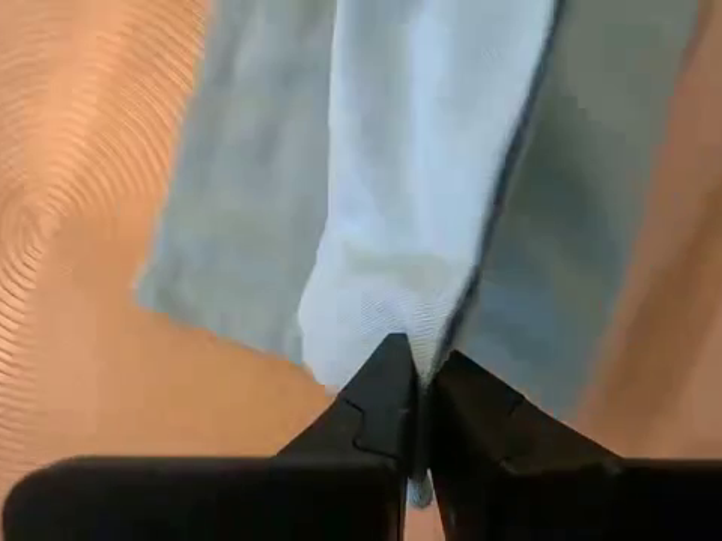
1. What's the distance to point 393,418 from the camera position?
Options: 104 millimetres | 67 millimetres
67 millimetres
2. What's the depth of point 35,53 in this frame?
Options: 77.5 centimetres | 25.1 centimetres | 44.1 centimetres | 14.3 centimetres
25.1 centimetres
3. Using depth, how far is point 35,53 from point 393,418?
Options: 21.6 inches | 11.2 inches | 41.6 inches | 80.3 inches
11.2 inches
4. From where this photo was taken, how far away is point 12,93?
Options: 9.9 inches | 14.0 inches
9.9 inches
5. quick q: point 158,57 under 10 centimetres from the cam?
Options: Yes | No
No
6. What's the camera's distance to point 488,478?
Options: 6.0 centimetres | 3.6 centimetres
6.0 centimetres
